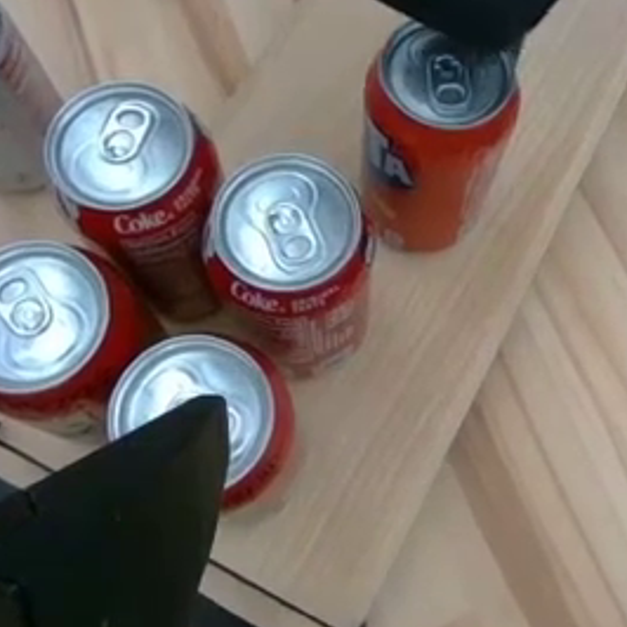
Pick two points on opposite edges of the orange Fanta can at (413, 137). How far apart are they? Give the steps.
Real size ~ 5.7 cm
Opposite edges: (365, 124), (497, 160)
Size in pixels = sqrt((497 - 365)**2 + (160 - 124)**2) = 137 px
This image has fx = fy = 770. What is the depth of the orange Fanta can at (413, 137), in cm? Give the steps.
Distance = focal length * real size / size in pixels = 770 * 5.7 / 137 = 32.0 cm
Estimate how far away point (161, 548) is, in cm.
8.3
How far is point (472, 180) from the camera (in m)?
0.333
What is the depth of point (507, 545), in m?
0.408
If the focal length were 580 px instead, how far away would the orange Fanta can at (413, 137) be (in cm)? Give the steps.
Distance = focal length * real size / size in pixels = 580 * 5.7 / 137 = 24.1 cm
